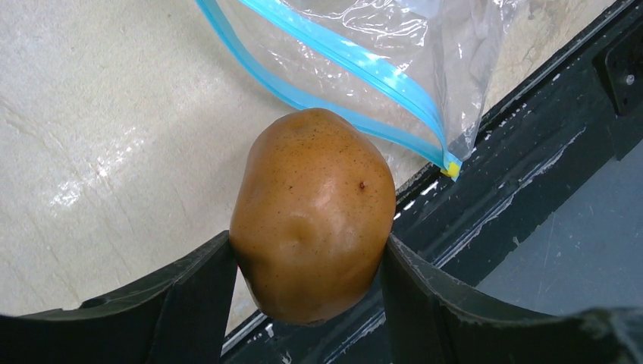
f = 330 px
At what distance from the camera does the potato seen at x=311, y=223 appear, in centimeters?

about 11.4 cm

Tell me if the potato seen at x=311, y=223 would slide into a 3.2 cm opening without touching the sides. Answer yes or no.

no

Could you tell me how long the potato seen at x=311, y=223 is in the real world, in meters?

about 0.085 m

